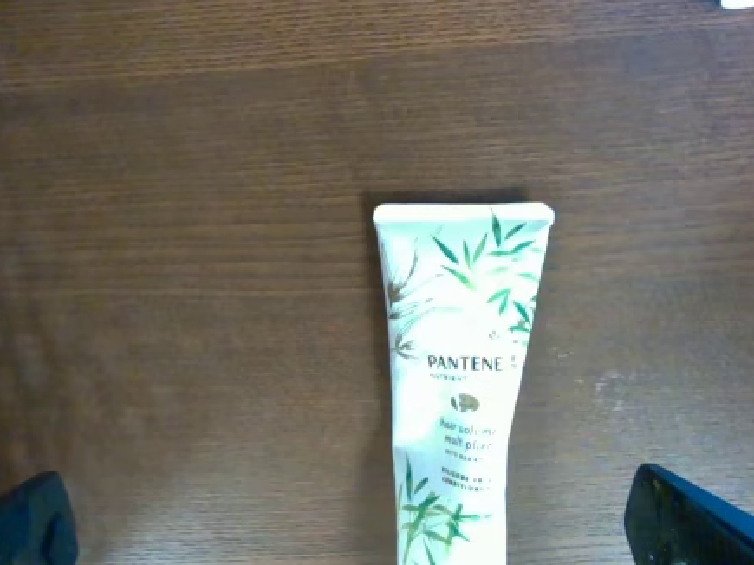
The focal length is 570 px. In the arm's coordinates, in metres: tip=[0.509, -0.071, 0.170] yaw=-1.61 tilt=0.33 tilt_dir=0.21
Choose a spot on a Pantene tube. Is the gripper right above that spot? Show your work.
Pantene tube: pixel (461, 250)
Where the gripper would land: (381, 321)
Error right in the picture ≈ 0.035 m
Error up in the picture ≈ 0.035 m
Picture right, in the arm's axes = (cos(yaw), sin(yaw)) = (cos(-1.61), sin(-1.61)) = (-0.039, -0.999)
Picture up, in the arm's axes = (-sin(yaw), cos(yaw)) = (0.999, -0.039)
Move = error right × picture right + error up × picture up = 0.035 × (-0.039, -0.999) + 0.035 × (0.999, -0.039) = (0.034, -0.036) m
Target = tip + move = (0.509, -0.071) + (0.034, -0.036) = (0.543, -0.107) m
Length of the move = √(0.034² + (-0.036)²) = 0.050 m
Lined up (within 0.02 m)? 0.050 ≥ 0.02, so no
